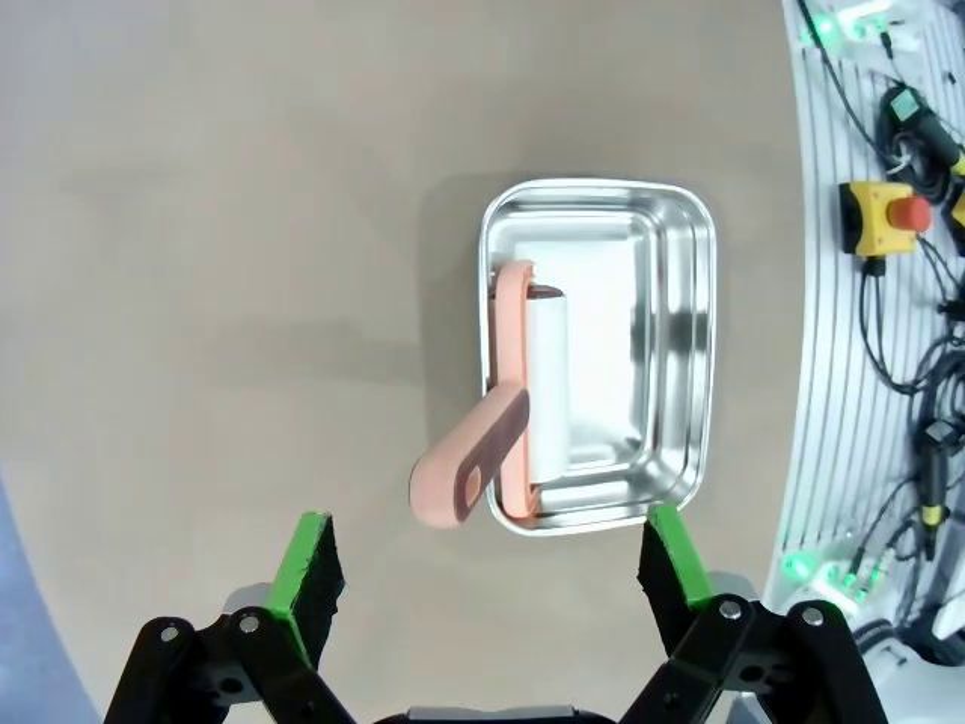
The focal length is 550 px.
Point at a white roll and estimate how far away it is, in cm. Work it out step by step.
Position in the image: (548, 347)
Edges: (546, 287), (549, 480)
Apparent size = sqrt((549 - 546)**2 + (480 - 287)**2) = 193 px
True size ~ 10.3 cm
Distance = focal length * true size / apparent size = 550 * 10.3 / 193 = 29.4 cm
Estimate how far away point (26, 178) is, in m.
0.253
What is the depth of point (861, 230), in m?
0.467
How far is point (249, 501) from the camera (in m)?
0.318
